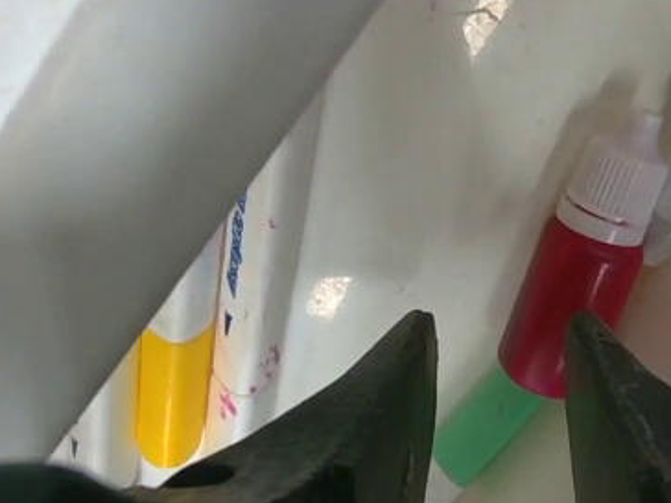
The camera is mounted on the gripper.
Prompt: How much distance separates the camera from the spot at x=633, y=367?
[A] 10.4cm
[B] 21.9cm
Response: [A]

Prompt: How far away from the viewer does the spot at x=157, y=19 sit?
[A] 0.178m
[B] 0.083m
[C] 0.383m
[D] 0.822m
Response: [B]

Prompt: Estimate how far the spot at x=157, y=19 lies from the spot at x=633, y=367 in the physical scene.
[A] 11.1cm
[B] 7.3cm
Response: [B]

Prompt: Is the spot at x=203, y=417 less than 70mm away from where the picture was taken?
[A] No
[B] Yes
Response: [A]

